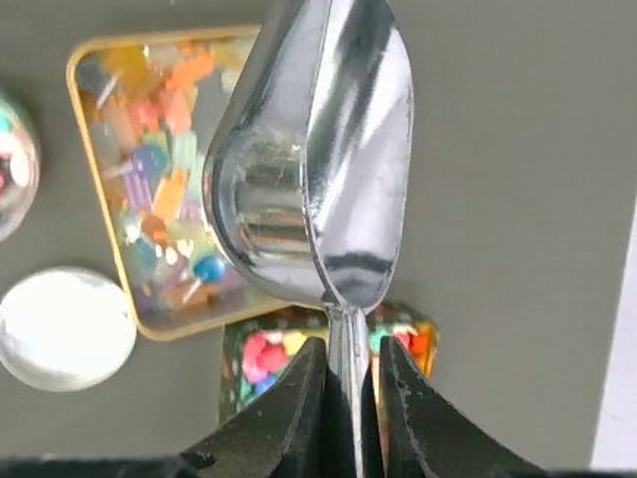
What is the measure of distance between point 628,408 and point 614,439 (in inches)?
2.04

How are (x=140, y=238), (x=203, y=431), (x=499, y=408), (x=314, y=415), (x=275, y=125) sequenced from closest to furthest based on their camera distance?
(x=314, y=415), (x=275, y=125), (x=140, y=238), (x=203, y=431), (x=499, y=408)

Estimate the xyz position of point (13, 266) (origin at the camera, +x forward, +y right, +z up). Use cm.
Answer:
(39.0, -19.7, -1.8)

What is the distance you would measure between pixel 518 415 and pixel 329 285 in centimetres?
58.7

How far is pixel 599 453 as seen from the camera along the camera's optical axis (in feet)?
2.286

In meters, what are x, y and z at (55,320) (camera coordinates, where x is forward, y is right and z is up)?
(0.406, -0.179, -0.056)

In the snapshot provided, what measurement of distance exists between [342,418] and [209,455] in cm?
3.3

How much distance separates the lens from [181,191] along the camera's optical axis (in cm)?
41.1

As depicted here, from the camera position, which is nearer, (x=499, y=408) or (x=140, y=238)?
(x=140, y=238)

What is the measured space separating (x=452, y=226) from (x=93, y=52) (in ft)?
1.044

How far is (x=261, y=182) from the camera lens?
0.117m

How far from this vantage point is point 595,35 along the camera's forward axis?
0.526 meters

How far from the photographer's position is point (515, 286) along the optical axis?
22.45 inches

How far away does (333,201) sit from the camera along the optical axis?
0.396ft

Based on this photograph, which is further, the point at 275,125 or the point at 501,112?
the point at 501,112

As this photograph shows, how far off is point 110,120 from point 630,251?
553 mm

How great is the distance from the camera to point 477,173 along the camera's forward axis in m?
0.515

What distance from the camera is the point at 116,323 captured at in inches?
16.52

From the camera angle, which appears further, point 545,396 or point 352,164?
point 545,396

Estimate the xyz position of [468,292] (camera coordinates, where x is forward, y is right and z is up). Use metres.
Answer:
(0.548, 0.147, -0.052)

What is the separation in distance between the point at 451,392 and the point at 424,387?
502 millimetres

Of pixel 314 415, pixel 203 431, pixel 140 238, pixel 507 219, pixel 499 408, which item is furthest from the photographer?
pixel 499 408

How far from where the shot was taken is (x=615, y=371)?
26.07 inches
